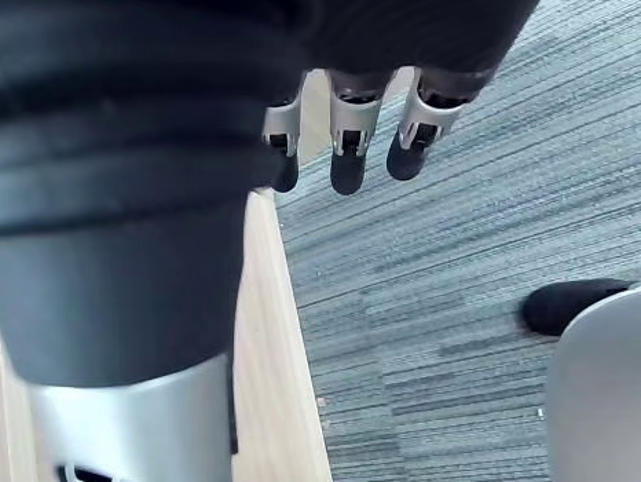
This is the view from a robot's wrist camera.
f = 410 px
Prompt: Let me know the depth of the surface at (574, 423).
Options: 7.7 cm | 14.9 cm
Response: 14.9 cm

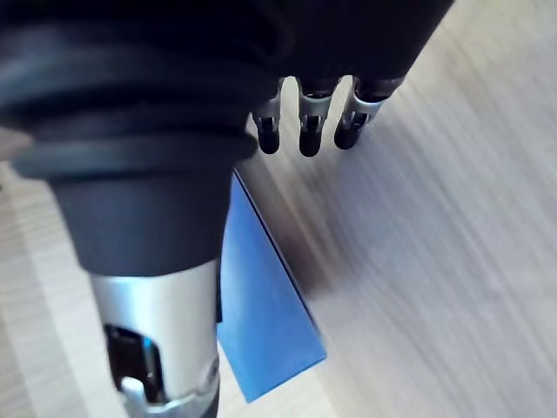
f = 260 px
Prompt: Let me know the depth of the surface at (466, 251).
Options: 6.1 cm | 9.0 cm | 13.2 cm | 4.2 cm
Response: 13.2 cm

